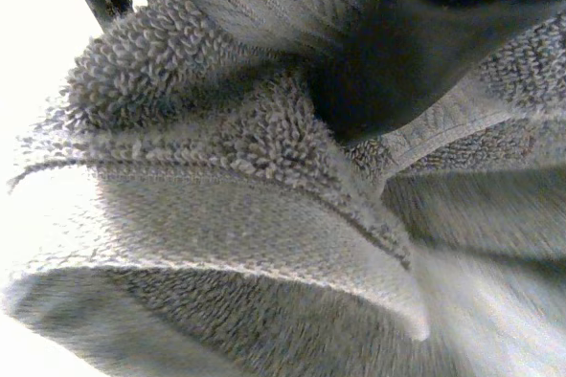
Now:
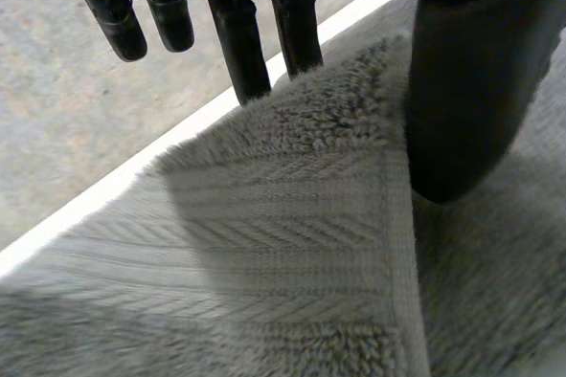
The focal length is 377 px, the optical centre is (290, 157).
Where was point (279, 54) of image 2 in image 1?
hidden
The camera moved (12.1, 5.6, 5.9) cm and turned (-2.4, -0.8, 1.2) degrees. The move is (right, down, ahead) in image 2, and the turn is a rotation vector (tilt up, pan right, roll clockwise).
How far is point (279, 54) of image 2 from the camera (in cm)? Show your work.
Match in image 1: hidden, so can't triangulate
Estimated depth ~ 62.0 cm
